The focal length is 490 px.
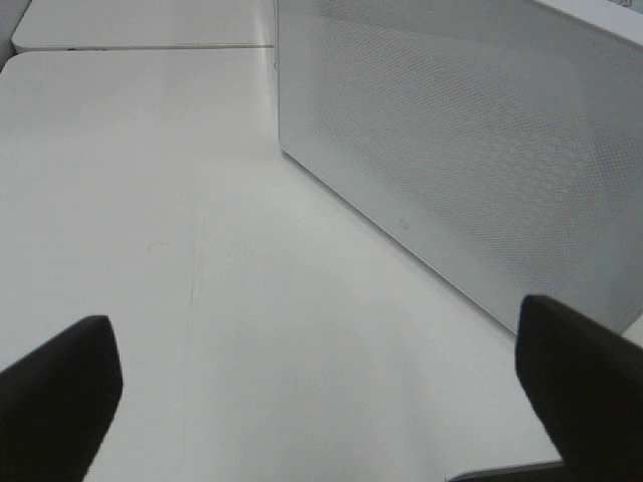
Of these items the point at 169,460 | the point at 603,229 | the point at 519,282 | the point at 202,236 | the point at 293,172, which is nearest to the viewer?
the point at 603,229

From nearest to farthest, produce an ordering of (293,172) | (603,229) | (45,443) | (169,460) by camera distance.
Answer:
(45,443), (603,229), (169,460), (293,172)

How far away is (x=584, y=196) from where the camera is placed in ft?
0.95

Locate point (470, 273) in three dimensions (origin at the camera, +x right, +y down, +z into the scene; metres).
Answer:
(0.124, 0.045, 0.407)

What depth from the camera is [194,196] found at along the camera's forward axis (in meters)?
0.50

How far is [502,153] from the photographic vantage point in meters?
0.32

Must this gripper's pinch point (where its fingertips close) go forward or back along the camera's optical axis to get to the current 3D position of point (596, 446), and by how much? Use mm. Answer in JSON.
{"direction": "back", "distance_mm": 27}

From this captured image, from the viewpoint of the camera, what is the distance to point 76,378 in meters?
0.10

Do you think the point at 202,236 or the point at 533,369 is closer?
the point at 533,369

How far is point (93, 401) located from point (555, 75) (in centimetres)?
26.0

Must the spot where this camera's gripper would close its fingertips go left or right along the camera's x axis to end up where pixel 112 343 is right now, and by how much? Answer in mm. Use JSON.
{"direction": "left", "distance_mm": 49}

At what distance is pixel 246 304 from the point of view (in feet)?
1.38

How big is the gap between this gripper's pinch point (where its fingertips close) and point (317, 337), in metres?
0.29

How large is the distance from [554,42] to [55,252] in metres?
0.42

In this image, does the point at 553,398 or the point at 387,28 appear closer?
the point at 553,398

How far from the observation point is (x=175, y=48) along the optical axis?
2.264 ft

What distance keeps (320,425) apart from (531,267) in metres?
0.19

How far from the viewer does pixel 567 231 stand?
0.31 metres

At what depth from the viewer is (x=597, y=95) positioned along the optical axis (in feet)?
0.83

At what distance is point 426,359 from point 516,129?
195 mm

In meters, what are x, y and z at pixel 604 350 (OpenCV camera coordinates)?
(0.052, 0.024, 0.091)

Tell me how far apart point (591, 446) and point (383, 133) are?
0.32m

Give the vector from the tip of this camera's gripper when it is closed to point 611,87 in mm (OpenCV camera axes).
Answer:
(143, -96, 124)

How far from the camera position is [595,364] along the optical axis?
9.2cm

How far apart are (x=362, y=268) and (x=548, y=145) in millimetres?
208

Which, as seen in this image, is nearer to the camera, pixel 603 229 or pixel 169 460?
pixel 603 229

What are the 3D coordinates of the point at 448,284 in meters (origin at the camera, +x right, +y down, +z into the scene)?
(0.116, 0.059, 0.445)
